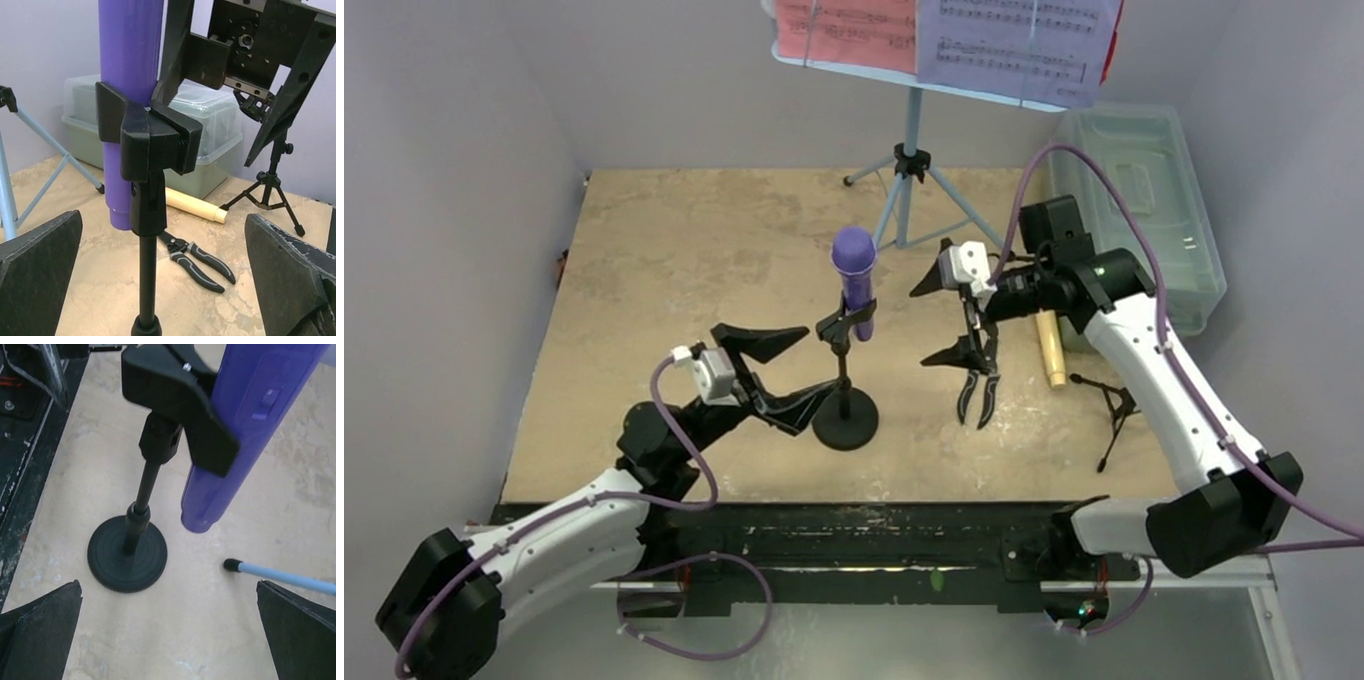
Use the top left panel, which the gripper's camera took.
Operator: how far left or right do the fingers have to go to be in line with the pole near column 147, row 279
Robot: left 1.3 cm
